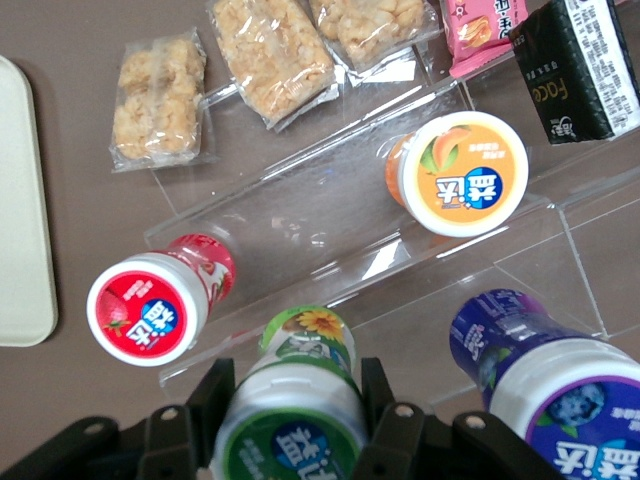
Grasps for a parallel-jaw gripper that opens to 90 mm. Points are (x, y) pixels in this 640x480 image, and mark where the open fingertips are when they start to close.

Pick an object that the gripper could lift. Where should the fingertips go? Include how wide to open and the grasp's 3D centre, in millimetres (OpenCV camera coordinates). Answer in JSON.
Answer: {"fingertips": [[442, 257], [451, 97]], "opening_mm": 80, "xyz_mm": [62, -30, 194]}

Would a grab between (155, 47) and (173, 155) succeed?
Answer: No

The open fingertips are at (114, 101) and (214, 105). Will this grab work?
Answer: Yes

